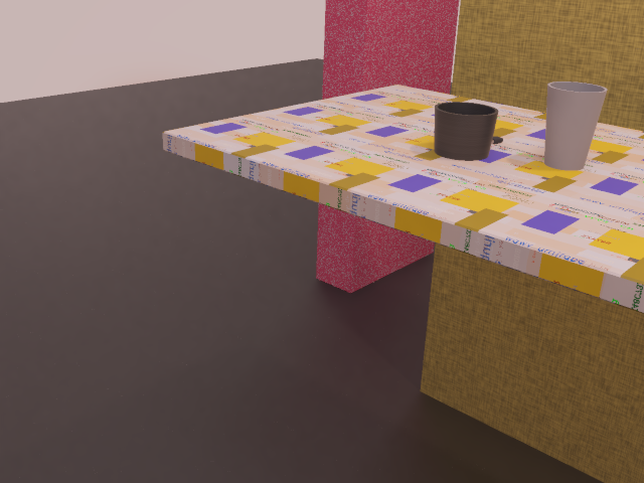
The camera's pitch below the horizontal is 23 degrees.
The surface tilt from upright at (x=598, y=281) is 0 degrees.
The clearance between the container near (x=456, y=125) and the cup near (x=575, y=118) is 6.2 cm.
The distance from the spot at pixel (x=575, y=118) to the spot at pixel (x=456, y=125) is 14.8 cm.
